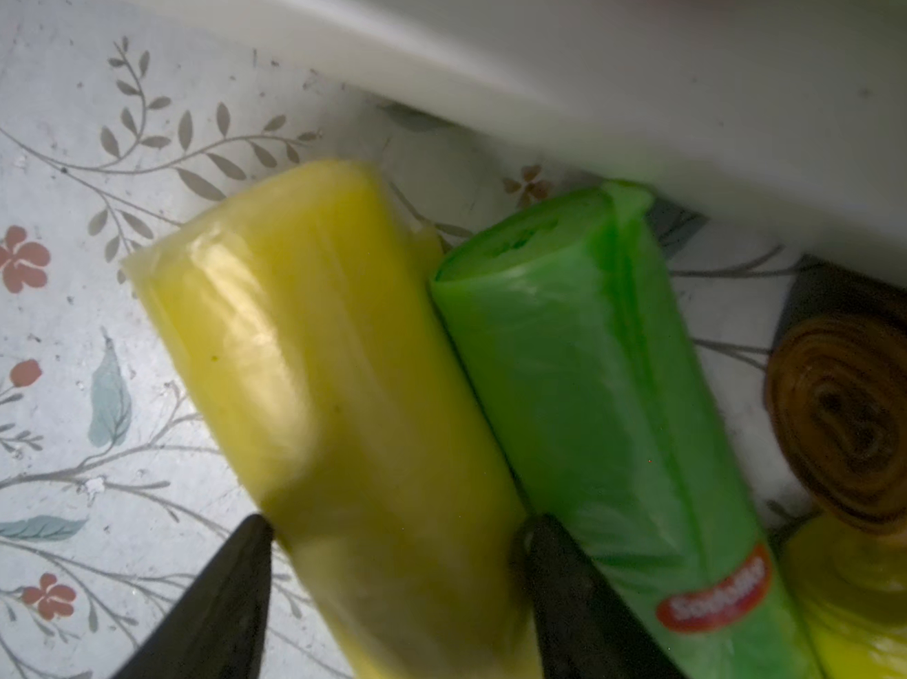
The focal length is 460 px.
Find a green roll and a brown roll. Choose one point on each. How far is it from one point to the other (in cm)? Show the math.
Green roll: at (573, 337), depth ≈ 7.7 cm
Brown roll: at (867, 423), depth ≈ 9.5 cm
Difference across the image ≈ 7.0 cm
Depth difference = 9.5 − 7.7 = 1.8 cm
Distance = √(difference across the image² + depth difference²) = √(7.0² + 1.8²) = 7.2 cm
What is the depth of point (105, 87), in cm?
11.3
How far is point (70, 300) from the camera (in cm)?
12.3
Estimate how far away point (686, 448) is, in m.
0.082
